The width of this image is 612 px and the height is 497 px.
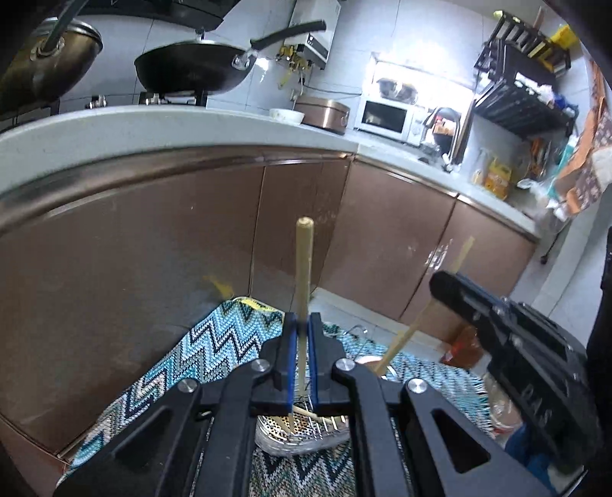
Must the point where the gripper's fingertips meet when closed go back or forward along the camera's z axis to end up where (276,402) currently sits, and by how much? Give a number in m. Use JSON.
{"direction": "back", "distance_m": 0.064}

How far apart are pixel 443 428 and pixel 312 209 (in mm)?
677

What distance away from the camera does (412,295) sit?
0.973 m

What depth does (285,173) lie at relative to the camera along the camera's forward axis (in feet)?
1.536

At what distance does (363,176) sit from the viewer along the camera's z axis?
887 mm

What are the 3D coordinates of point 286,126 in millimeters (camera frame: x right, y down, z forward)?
(-29, -235, 375)

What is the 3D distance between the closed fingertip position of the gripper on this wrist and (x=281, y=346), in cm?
3.9

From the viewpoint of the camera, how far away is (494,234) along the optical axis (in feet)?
2.332

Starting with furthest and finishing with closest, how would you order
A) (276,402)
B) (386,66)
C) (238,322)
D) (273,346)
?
(386,66), (238,322), (273,346), (276,402)

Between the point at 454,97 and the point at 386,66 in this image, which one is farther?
the point at 386,66

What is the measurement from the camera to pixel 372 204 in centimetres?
91.5

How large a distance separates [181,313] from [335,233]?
805 millimetres

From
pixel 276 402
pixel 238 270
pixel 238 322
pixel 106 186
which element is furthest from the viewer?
pixel 238 270

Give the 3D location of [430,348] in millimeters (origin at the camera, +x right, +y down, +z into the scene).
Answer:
(657, 471, 1020)

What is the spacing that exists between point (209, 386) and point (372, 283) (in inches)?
41.16

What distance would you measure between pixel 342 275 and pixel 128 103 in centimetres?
113.6

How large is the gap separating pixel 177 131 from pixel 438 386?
0.565 metres

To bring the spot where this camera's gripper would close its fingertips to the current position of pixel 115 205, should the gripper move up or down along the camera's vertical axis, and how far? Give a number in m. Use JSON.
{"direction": "up", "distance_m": 0.086}

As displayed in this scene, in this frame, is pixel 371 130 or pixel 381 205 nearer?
pixel 381 205

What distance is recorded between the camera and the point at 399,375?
1.193ft

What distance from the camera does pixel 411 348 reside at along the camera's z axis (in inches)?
39.74

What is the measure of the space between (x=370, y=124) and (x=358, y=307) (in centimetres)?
107.6

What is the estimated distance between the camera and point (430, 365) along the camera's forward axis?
39.0 cm

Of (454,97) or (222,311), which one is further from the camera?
(454,97)

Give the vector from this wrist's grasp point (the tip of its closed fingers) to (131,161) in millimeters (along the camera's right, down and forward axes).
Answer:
(-167, -129, 40)

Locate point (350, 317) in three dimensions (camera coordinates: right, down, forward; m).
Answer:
(0.245, 0.304, 1.152)

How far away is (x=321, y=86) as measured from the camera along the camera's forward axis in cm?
122.9
